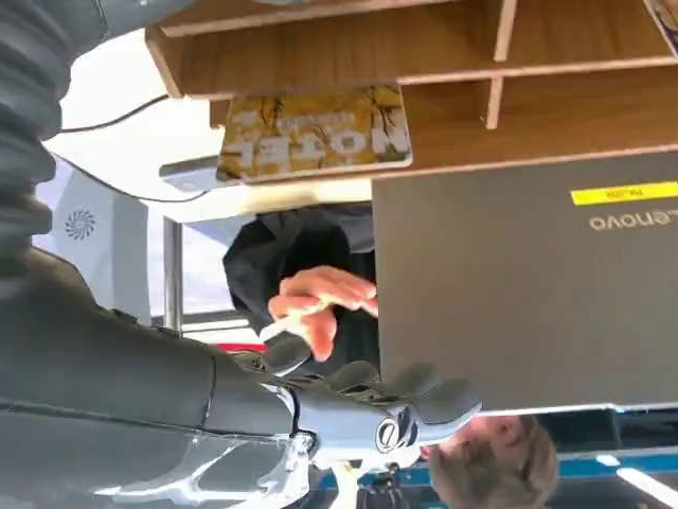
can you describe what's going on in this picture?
the view is upside down, with a dark robot arm and hand reaching in from the left. a grey lenovo laptop with a yellow label fills much of the right side, next to wooden shelving and a yellowish sign with big pale letters. a person's hand shows behind the laptop, and part of someone's head is visible near the bottom.

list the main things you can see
robot hand, laptop, wooden shelves, sign, cables, people

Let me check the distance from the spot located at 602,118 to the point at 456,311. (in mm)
Approx. 157 mm.

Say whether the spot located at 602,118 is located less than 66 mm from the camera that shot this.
No.

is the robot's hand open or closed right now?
it looks open, with the fingers stretched out rather than curled into a fist.

